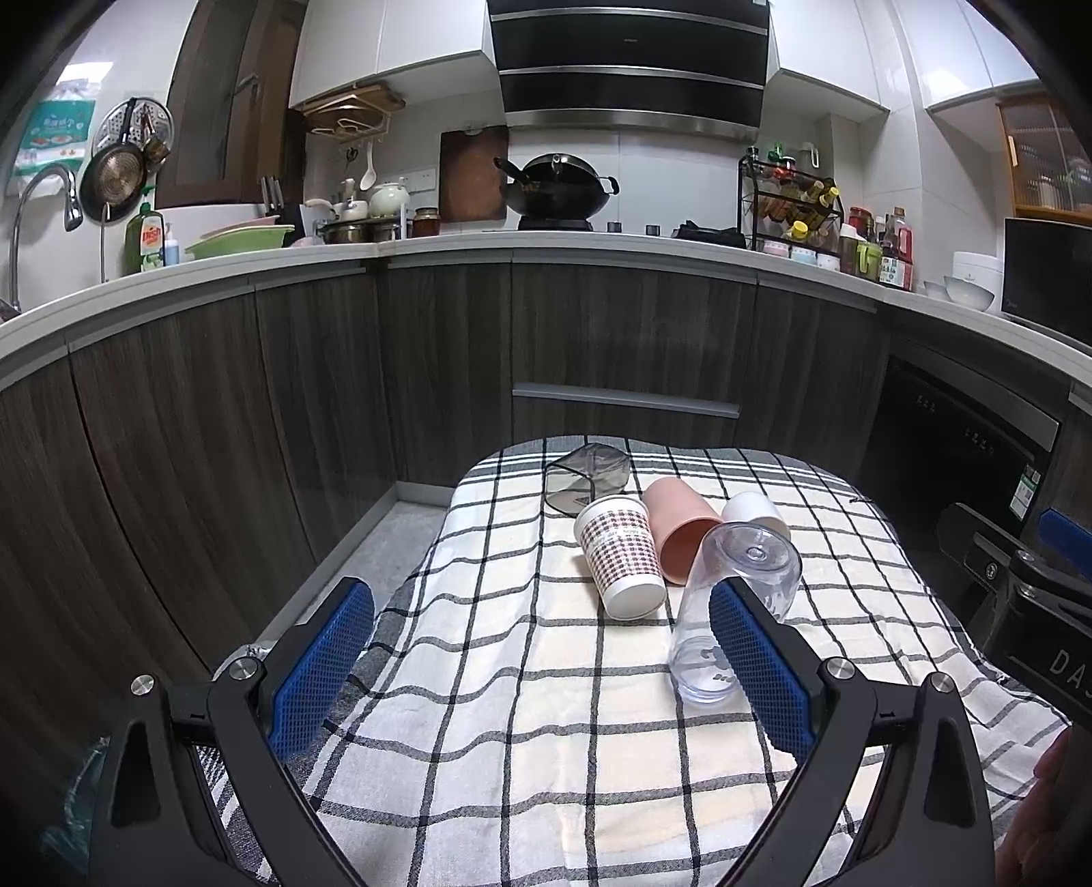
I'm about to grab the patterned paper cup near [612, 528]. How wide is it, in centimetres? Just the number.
5.6
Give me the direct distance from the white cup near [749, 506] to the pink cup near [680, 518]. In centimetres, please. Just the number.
8.9
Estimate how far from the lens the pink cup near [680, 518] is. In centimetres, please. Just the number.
35.2
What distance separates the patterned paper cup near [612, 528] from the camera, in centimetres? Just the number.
34.9
